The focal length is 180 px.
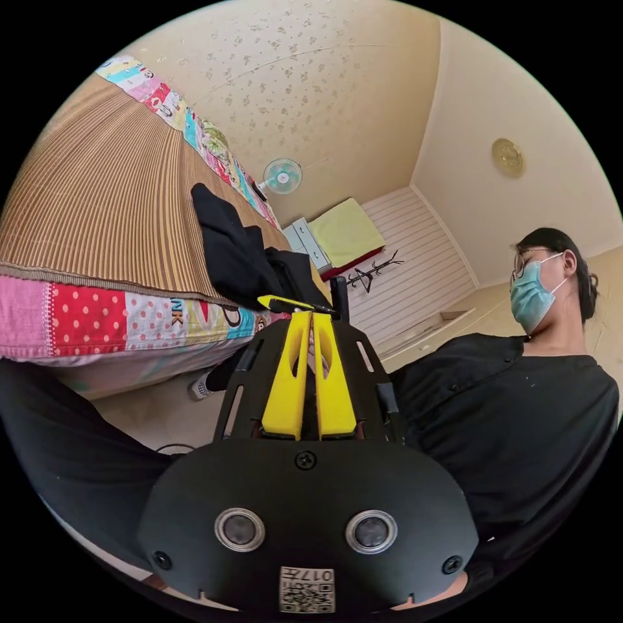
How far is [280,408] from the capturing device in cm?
6.7

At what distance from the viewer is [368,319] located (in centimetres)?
313.7

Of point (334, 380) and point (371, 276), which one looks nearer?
point (334, 380)

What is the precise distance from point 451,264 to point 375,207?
1.838m

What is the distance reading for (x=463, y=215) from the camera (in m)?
2.184

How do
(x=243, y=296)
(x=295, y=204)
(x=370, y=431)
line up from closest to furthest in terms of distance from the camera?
1. (x=370, y=431)
2. (x=243, y=296)
3. (x=295, y=204)

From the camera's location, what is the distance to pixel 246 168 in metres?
1.495

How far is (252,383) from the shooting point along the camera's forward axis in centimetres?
7.5

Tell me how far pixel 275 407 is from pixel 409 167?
13.411 feet

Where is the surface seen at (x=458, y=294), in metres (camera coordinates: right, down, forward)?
(2.727, -0.430, 2.813)

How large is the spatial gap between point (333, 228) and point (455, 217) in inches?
89.91

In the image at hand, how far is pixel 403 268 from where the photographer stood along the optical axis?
3009 mm

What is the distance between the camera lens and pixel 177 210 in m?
0.350

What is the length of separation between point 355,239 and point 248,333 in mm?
2721

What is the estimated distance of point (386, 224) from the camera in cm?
305.4

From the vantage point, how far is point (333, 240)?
9.214ft

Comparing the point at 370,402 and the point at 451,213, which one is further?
the point at 451,213

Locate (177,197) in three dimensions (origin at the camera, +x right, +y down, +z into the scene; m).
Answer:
(-0.383, -0.337, 0.361)

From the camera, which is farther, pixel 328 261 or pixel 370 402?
pixel 328 261

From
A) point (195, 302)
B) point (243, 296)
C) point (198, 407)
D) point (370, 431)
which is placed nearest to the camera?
point (370, 431)

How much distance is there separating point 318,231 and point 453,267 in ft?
8.668

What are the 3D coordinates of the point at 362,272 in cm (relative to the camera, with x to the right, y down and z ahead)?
(81.9, -76.6, 297.4)

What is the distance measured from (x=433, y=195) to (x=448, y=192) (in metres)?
0.436
